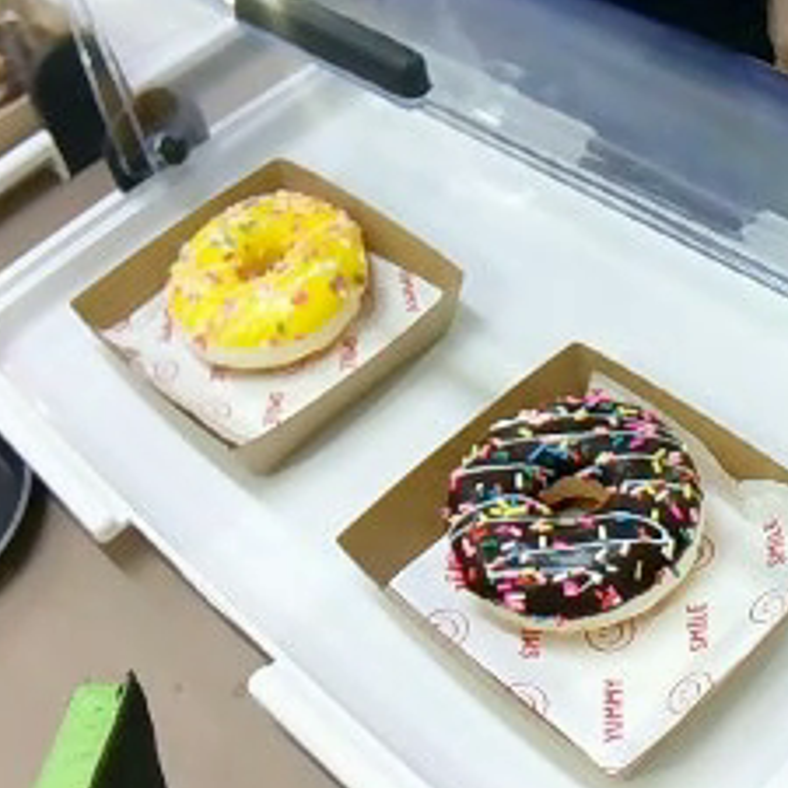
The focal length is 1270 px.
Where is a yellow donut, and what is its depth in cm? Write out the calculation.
Location: (267, 285)
Opposite edges: (200, 351), (339, 212)
Apparent span = √((339 − 200)² + (351 − 212)²) = 197 px
Actual span ≈ 8.9 cm
Depth = focal length × actual span ÷ apparent span = 1270 × 8.9 ÷ 197 = 57.4 cm
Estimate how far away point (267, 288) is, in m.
0.543
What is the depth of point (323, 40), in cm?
39.0
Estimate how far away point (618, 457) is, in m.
0.455
